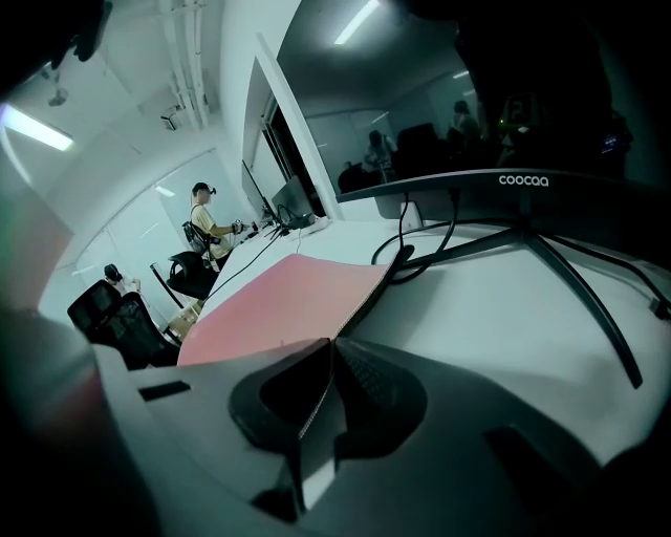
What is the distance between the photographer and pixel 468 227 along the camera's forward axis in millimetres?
226

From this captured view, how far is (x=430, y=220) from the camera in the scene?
281mm

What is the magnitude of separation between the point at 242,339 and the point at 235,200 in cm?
278.3

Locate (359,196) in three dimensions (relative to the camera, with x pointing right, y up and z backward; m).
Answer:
(0.044, 0.119, -0.271)

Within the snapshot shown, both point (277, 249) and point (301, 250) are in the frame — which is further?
point (277, 249)

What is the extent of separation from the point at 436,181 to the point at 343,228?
396mm

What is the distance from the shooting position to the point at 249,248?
3.463 ft

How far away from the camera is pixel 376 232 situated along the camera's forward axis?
0.384 m

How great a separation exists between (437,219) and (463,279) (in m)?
0.156

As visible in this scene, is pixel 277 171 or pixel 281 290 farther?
pixel 277 171

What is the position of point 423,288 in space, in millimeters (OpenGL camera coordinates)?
(106, -32, -175)

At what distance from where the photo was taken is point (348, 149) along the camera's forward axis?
223 millimetres

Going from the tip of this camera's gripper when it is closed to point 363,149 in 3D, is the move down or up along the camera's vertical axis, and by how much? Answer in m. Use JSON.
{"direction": "up", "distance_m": 0.220}

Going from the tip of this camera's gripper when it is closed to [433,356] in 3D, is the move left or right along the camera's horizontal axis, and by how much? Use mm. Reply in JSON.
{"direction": "right", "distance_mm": 90}

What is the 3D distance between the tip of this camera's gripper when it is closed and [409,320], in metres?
0.095

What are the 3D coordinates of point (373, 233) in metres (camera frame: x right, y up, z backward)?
(0.097, 0.074, -0.385)

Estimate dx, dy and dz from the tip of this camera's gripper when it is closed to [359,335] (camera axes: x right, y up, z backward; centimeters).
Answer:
(3.3, -2.5, -5.4)

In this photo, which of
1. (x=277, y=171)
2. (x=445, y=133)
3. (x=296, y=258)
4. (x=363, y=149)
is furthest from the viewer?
(x=277, y=171)

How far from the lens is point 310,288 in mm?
275

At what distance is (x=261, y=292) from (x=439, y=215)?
0.410 m

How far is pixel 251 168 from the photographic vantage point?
2170 mm

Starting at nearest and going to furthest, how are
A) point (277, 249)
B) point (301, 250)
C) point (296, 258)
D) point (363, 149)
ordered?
1. point (363, 149)
2. point (296, 258)
3. point (301, 250)
4. point (277, 249)

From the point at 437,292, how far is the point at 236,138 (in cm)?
252.1

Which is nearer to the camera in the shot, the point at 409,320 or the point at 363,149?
the point at 409,320

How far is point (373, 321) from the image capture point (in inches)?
6.62

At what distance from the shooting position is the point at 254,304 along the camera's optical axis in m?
0.311

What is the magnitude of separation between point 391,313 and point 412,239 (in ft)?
0.561
